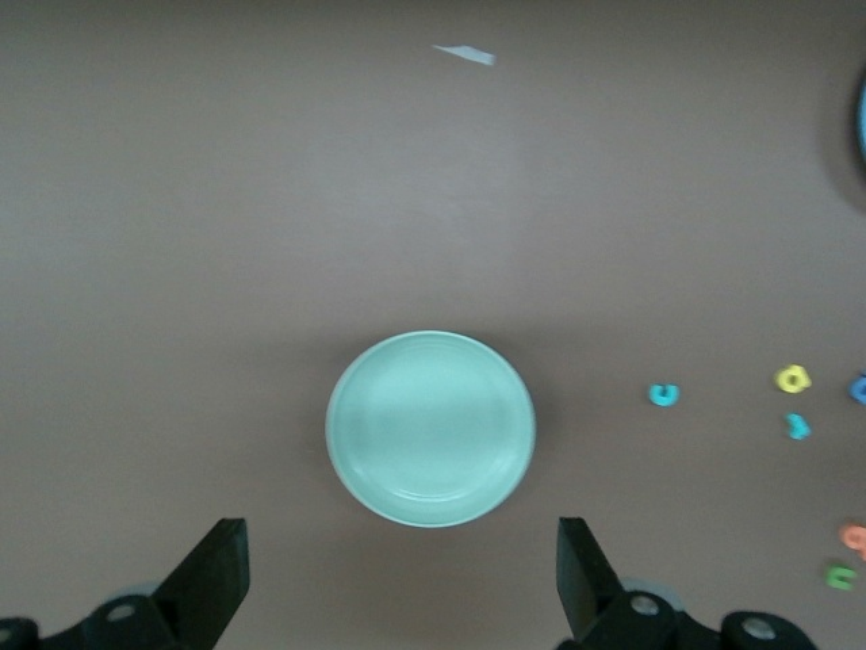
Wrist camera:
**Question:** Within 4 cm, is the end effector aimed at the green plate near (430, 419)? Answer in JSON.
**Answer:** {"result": false}

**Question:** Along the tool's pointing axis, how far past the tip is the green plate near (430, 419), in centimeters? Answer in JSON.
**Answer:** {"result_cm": 35.3}

